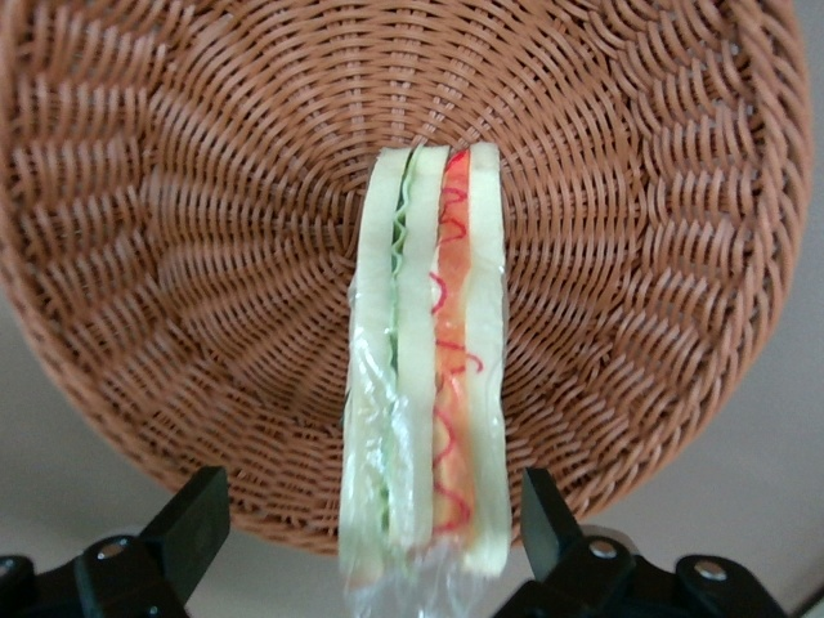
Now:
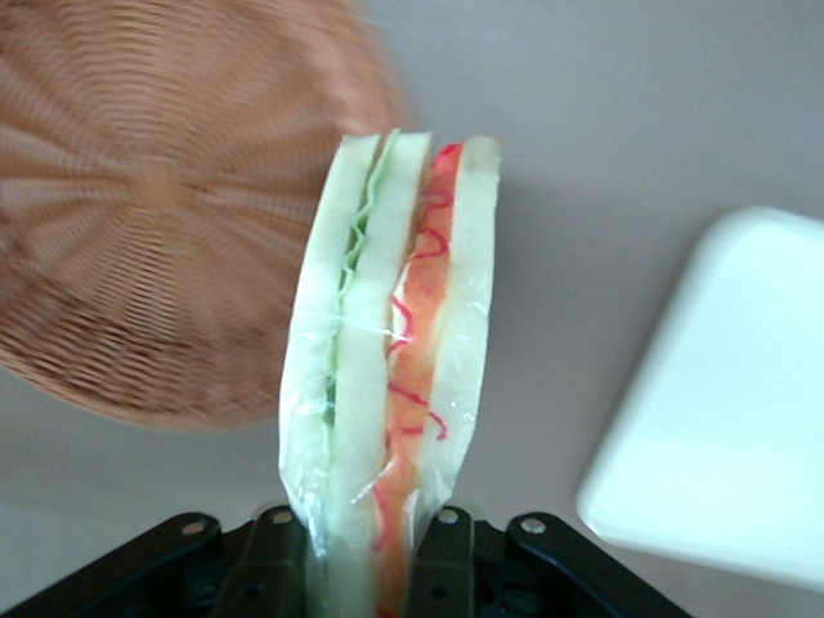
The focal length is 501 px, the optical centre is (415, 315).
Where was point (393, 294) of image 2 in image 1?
moved
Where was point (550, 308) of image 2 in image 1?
[800, 487]
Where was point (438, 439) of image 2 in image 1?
moved
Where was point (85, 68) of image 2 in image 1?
[344, 69]
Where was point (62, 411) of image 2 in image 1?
[126, 477]
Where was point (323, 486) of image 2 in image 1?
moved
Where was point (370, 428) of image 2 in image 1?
moved
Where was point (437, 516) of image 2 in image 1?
on the gripper
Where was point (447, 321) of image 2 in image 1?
moved
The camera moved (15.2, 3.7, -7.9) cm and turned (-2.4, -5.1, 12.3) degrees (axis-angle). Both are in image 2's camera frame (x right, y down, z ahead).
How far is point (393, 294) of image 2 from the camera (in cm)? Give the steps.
Same point in image 1: it moved, so can't triangulate
Depth by eye: about 12.1 cm
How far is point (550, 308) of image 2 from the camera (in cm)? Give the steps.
Same point in image 1: (800, 487)
Lens distortion: small
Without the rotation = (800, 487) rotated by (2.4, 5.1, -12.3) degrees = (900, 380)
Shift in x = 900 - 550 = 350 px
Pixels from centre = 900 - 415 = 485 px
Depth = (focal length * move right - pixels from centre * move ahead) / shift = (501 * 15.2 - 485 * (-7.9)) / 350 = (7615.2 - (-3831.5)) / 350 = 11446.7 / 350 = 32.7 cm
